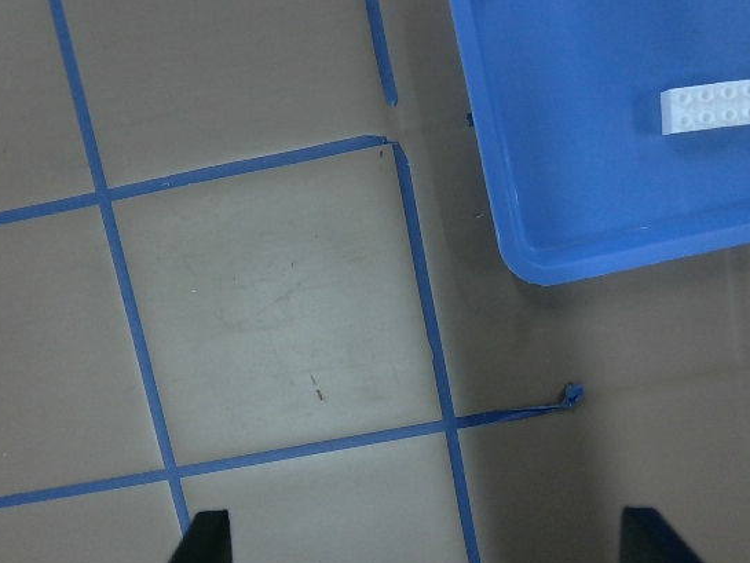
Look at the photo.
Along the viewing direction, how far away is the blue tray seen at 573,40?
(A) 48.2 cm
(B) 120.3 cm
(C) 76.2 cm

(A)

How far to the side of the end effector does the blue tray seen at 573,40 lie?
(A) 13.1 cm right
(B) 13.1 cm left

(A)

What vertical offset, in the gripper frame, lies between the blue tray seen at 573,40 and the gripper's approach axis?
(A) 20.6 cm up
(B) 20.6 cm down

(A)

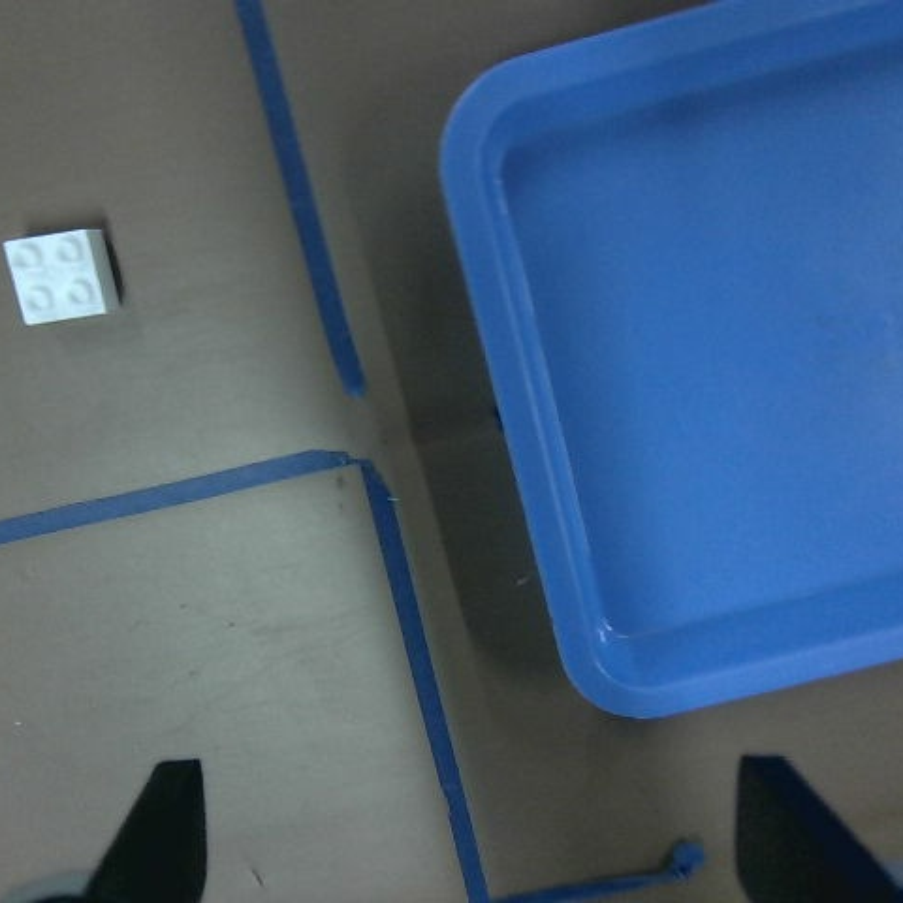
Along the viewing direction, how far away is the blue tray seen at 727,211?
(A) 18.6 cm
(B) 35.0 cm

(B)

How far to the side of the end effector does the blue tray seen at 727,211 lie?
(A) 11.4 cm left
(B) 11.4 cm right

(B)

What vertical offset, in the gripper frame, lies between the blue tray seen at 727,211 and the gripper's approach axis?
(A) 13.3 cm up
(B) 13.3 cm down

(A)

